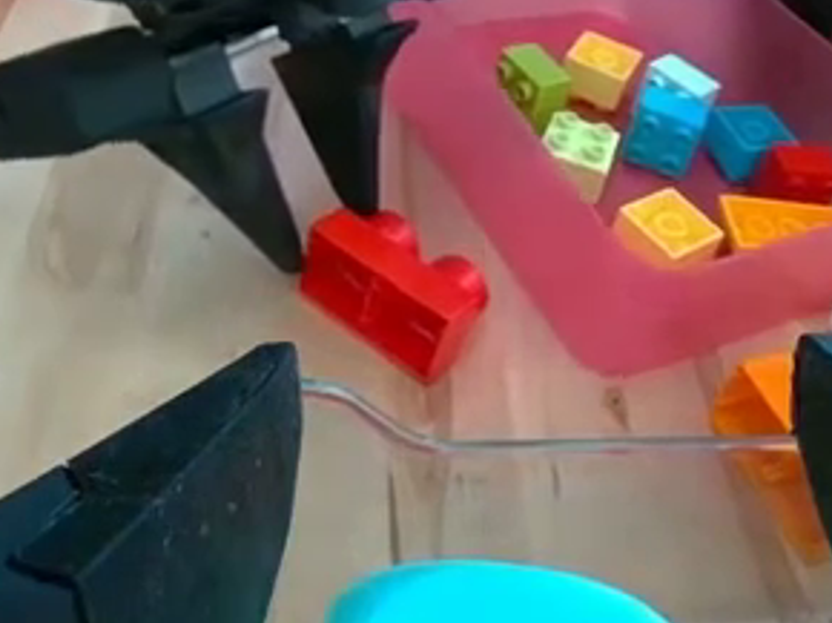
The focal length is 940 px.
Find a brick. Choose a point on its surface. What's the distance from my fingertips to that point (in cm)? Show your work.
Where the fingertips would meet: at (573, 394), depth: about 10.9 cm
Brick: at (394, 285), depth: about 32.1 cm
Forward = object depth - fingertip depth = 32.1 - 10.9 = 21.2 cm
Right of the fingertips: about -4.0 cm
Down from the fingertips: about -0.1 cm
Distance = sqrt(forward^2 + right^2 + down^2) = sqrt(21.2^2 + (-4.0)^2 + (-0.1)^2) = 21.6 cm
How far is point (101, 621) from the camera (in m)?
0.061
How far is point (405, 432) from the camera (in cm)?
31.4
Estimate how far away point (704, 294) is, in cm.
32.7
